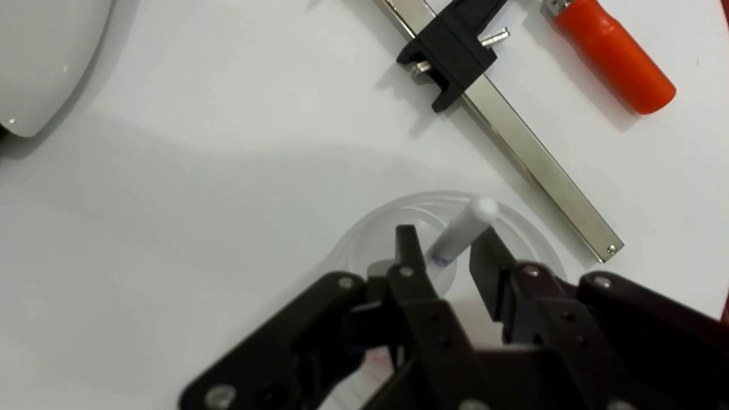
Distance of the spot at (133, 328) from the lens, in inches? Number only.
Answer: 10.0
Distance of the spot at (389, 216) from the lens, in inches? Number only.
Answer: 10.2
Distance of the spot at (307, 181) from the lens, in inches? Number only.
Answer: 10.0
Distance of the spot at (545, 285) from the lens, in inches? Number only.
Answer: 4.7
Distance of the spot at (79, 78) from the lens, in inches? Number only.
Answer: 9.0
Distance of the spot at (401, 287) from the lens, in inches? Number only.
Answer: 4.6
